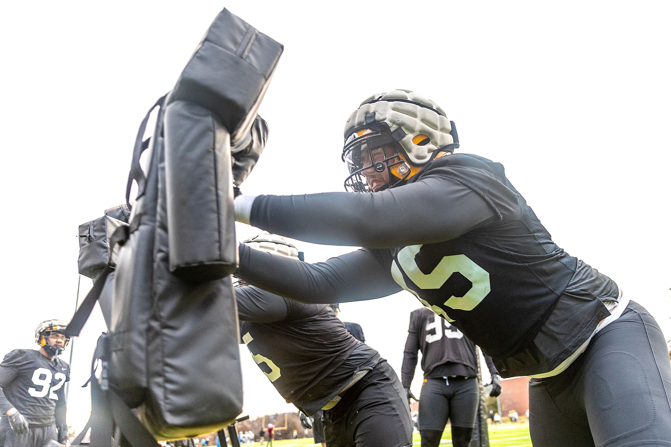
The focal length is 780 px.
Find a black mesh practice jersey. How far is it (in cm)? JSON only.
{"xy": [443, 261], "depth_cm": 220.9}
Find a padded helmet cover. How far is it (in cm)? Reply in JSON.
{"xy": [406, 121], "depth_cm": 247.4}
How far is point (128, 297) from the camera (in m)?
1.642
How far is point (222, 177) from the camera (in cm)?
168.8
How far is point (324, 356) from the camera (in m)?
3.244
